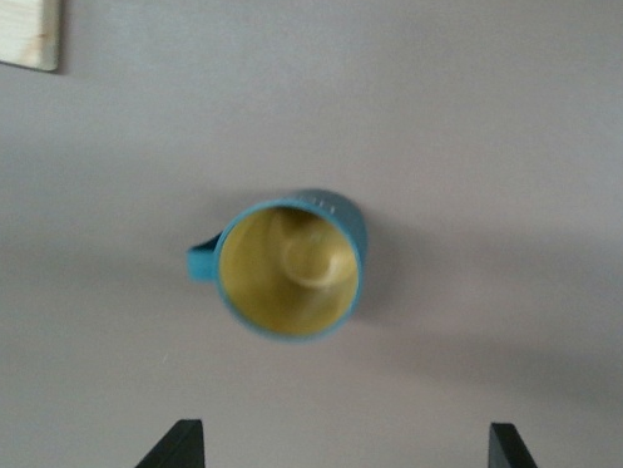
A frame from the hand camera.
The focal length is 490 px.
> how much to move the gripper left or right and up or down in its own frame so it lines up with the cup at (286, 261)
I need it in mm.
left 60, up 32
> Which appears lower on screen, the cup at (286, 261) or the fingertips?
the fingertips
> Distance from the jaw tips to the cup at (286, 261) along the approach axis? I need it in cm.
20.8
